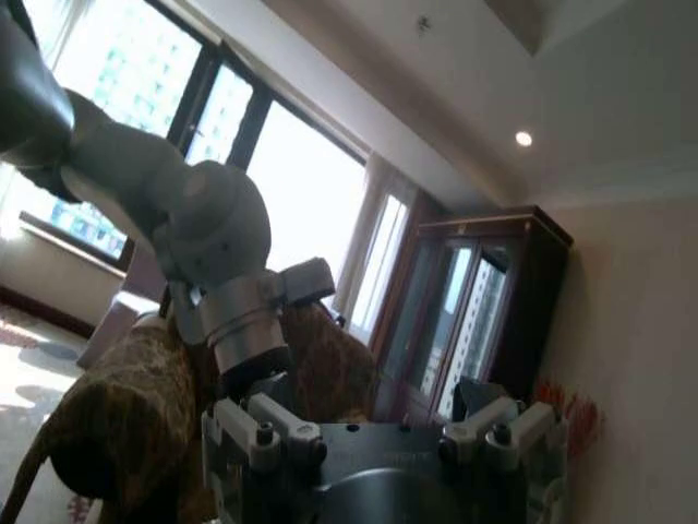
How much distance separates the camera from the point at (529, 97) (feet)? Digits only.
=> 7.6
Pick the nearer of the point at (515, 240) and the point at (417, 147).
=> point at (515, 240)
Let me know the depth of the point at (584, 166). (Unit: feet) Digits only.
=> 8.6
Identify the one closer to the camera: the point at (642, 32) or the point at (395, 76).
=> point at (642, 32)
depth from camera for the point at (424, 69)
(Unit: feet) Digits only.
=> 8.5
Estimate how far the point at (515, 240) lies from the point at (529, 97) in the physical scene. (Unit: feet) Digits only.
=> 2.4
